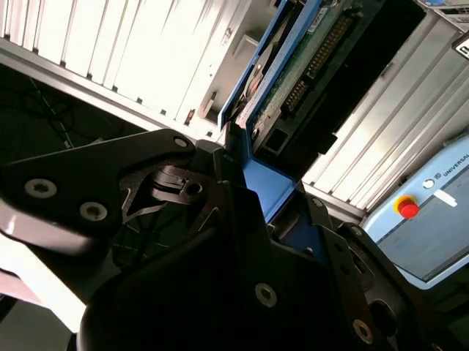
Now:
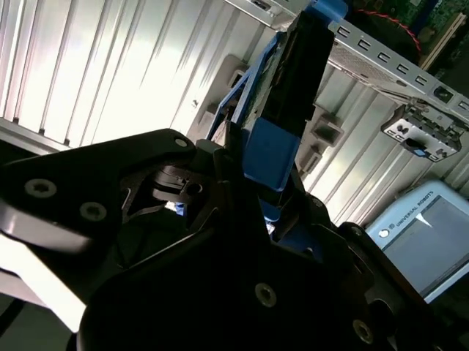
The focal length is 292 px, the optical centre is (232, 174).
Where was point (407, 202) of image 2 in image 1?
[456, 150]
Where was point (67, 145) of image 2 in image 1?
[89, 79]
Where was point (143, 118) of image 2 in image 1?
[172, 49]
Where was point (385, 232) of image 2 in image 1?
[430, 183]
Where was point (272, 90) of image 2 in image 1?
moved
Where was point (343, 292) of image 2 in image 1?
on the gripper
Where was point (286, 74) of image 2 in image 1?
moved
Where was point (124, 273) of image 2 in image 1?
on the gripper
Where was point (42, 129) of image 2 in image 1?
[63, 62]
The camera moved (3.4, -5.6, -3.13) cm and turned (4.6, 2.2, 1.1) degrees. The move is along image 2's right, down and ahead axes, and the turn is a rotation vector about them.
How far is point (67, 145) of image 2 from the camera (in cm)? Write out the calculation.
In image 1: (89, 79)
Lens distortion: small
With the camera's turn undone = (89, 79) rotated by (-4.6, -2.2, -1.1) degrees = (77, 106)
Disparity in y = 106 − 145 = -39 px
Pixels from centre = 106 − 174 = -68 px
Depth = (focal length × move down − pixels from centre × move ahead) / disparity = (292 × (-5.6) − (-68) × (-3.13)) / (-39) = (-1635.2 − 212.84) / (-39) = -1848.04 / (-39) = 47.4 cm
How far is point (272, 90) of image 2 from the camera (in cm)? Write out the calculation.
In image 1: it moved, so can't triangulate
Estimated depth ≈ 13.5 cm
